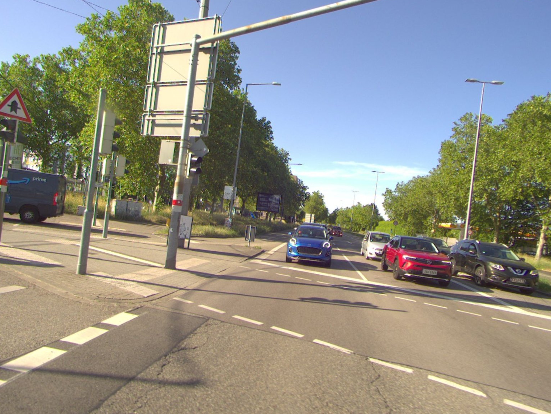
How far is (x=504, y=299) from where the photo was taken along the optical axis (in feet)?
36.9

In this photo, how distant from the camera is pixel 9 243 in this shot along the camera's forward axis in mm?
9096

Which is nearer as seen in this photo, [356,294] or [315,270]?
[356,294]

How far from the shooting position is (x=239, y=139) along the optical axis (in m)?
28.4

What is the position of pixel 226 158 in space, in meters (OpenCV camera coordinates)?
(-4.05, -3.75, 28.76)

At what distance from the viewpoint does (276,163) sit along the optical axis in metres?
61.1

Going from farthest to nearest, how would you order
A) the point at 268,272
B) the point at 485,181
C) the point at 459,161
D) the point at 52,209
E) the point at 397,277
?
the point at 459,161 → the point at 485,181 → the point at 52,209 → the point at 397,277 → the point at 268,272

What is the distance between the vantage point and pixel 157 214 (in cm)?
2881

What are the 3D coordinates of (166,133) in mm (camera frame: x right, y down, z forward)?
(-3033, -1963, 9706)

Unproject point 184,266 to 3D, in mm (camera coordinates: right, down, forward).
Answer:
(-2548, 1596, 9799)

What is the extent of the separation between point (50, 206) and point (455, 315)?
15.7 m

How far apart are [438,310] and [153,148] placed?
961 inches

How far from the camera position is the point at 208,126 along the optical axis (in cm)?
915

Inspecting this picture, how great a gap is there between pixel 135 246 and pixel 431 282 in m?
10.8

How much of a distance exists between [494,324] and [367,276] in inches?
209

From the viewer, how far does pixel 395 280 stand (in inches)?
493

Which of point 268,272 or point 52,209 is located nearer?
point 268,272

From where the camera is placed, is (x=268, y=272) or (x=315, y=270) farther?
(x=315, y=270)

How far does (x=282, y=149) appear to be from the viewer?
237ft

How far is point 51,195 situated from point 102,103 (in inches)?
416

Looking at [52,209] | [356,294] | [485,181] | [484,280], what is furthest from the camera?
[485,181]

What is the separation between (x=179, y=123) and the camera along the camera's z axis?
9521 millimetres

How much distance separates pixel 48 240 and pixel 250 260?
22.5 feet
